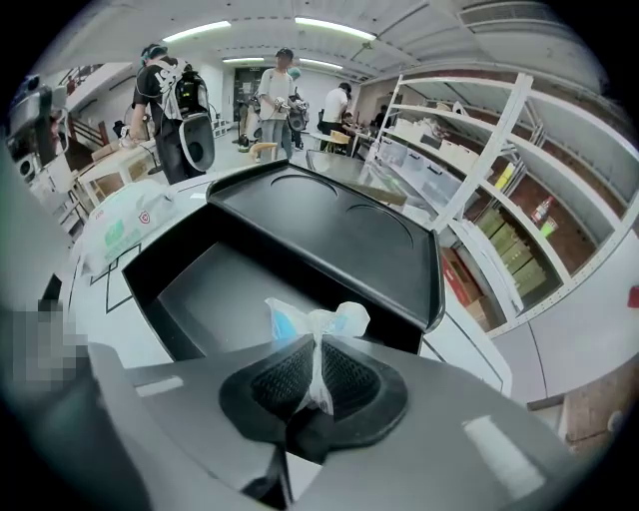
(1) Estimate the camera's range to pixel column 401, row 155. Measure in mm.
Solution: 1611 mm
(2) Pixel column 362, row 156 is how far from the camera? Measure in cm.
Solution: 348.3 cm
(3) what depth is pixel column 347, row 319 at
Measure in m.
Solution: 0.113 m
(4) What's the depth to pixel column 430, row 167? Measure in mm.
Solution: 1095 mm
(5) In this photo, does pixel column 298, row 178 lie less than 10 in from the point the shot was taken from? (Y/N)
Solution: Y
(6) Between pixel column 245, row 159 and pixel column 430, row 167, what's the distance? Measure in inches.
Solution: 114.7 in
